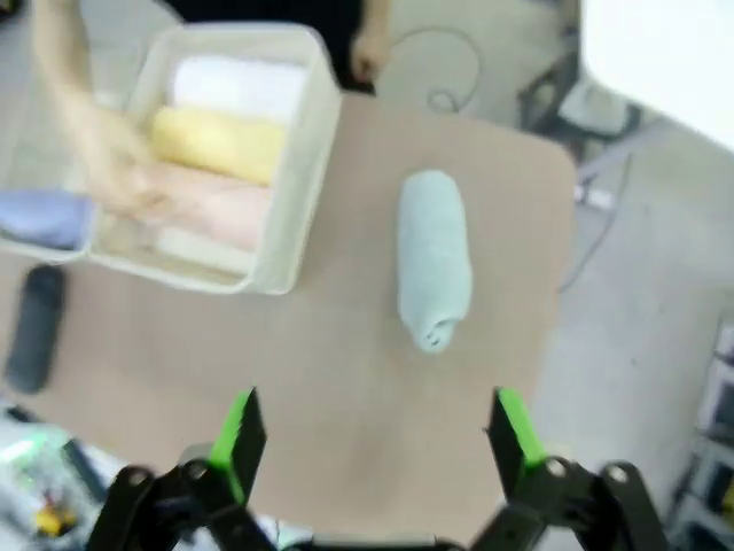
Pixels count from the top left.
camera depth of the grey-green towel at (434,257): 379 millimeters
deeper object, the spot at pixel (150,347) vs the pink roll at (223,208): the spot at pixel (150,347)
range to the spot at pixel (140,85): 400 millimeters
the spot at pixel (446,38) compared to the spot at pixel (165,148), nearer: the spot at pixel (165,148)
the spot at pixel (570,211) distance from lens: 504 millimeters
